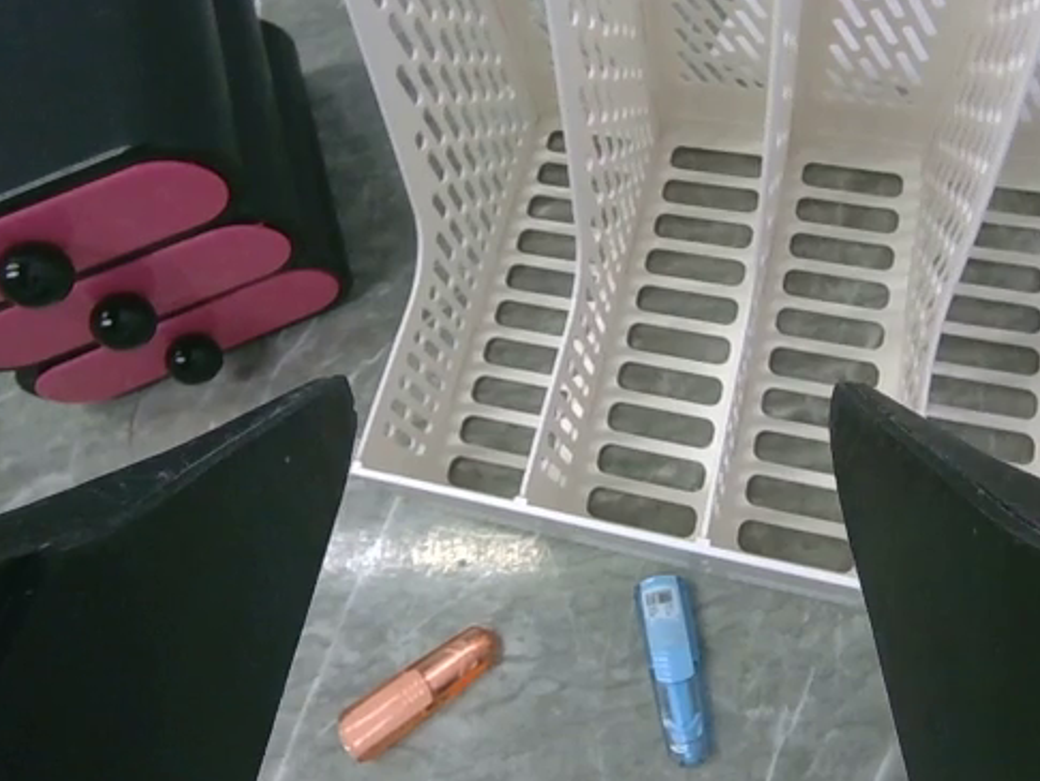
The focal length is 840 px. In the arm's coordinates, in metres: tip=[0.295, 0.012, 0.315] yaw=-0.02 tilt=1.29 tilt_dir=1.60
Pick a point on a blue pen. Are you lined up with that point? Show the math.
Blue pen: at (664, 595)
Going straight down, the gripper lands at: (693, 556)
Offset right in the image ~ -0.021 m
Offset up in the image ~ -0.010 m
Image right, in the arm's axes = (cos(yaw), sin(yaw)) = (cos(-0.02), sin(-0.02)) = (1.000, -0.020)
Image up, in the arm's axes = (-sin(yaw), cos(yaw)) = (0.020, 1.000)
Move = offset right * image right + offset up * image up = -0.021 * (1.000, -0.020) + (-0.010) * (0.020, 1.000) = (-0.021, -0.010) m
New position = tip + move = (0.295, 0.012) + (-0.021, -0.010) = (0.274, 0.002) m
Distance to move = sqrt((-0.021)**2 + (-0.010)**2) = 0.023 m
Lined up (within 0.02 m)? 0.023 >= 0.02, so no
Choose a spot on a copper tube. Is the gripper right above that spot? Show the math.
Copper tube: at (416, 692)
Going straight down, the gripper lands at: (693, 556)
Offset right in the image ~ -0.144 m
Offset up in the image ~ -0.056 m
Image right, in the arm's axes = (cos(yaw), sin(yaw)) = (cos(-0.02), sin(-0.02)) = (1.000, -0.020)
Image up, in the arm's axes = (-sin(yaw), cos(yaw)) = (0.020, 1.000)
Move = offset right * image right + offset up * image up = -0.144 * (1.000, -0.020) + (-0.056) * (0.020, 1.000) = (-0.145, -0.053) m
New position = tip + move = (0.295, 0.012) + (-0.145, -0.053) = (0.150, -0.041) m
Distance to move = sqrt((-0.145)**2 + (-0.053)**2) = 0.154 m
Lined up (within 0.02 m)? 0.154 >= 0.02, so no
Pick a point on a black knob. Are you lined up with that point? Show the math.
Black knob: at (35, 274)
Going straight down, the gripper lands at: (693, 556)
Offset right in the image ~ -0.276 m
Offset up in the image ~ 0.109 m
Image right, in the arm's axes = (cos(yaw), sin(yaw)) = (cos(-0.02), sin(-0.02)) = (1.000, -0.020)
Image up, in the arm's axes = (-sin(yaw), cos(yaw)) = (0.020, 1.000)
Move = offset right * image right + offset up * image up = -0.276 * (1.000, -0.020) + 0.109 * (0.020, 1.000) = (-0.274, 0.115) m
New position = tip + move = (0.295, 0.012) + (-0.274, 0.115) = (0.021, 0.127) m
Distance to move = sqrt((-0.274)**2 + 0.115**2) = 0.297 m
Lined up (within 0.02 m)? 0.297 >= 0.02, so no
